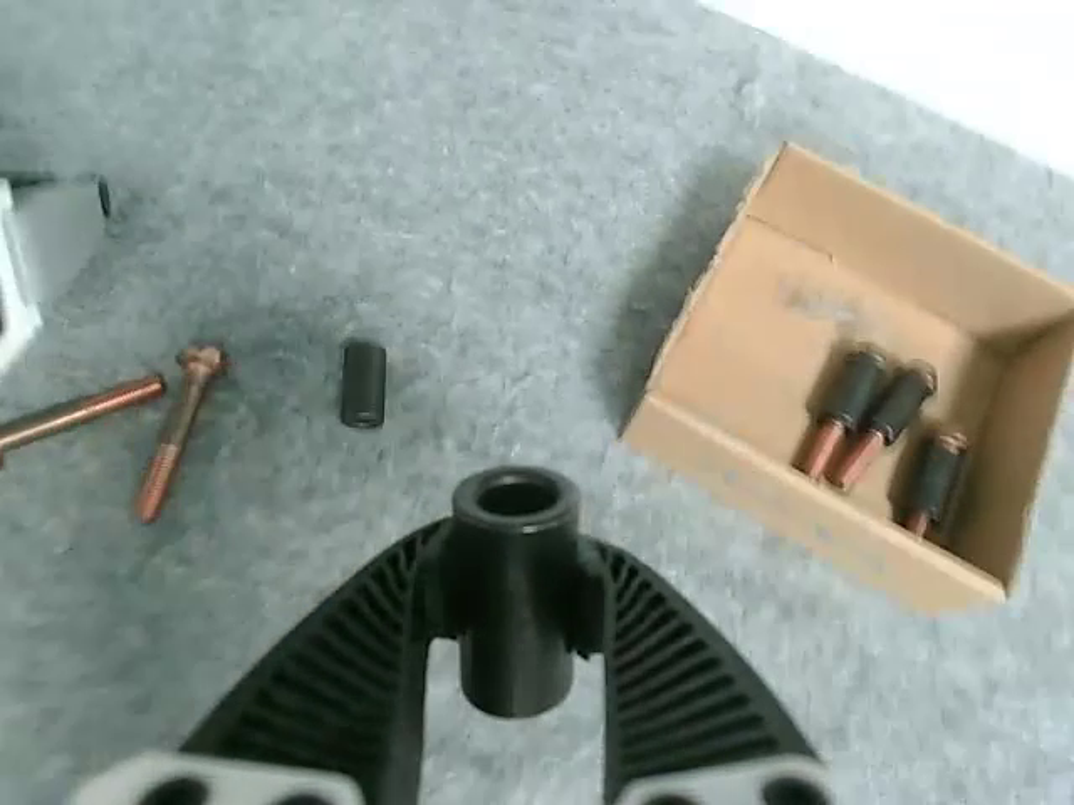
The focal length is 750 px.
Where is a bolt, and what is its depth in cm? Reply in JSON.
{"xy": [203, 361], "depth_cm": 31.5}
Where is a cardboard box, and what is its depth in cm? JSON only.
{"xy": [826, 264], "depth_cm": 38.9}
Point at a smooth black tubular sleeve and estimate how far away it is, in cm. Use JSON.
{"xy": [363, 356], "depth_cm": 32.2}
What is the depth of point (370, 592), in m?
0.10
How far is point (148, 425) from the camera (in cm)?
30.9
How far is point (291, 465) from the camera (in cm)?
31.0
